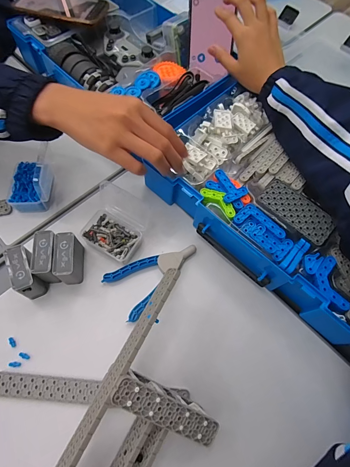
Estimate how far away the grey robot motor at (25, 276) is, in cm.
33.9
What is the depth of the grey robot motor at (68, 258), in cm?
35.1
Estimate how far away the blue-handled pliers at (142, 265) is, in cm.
36.9
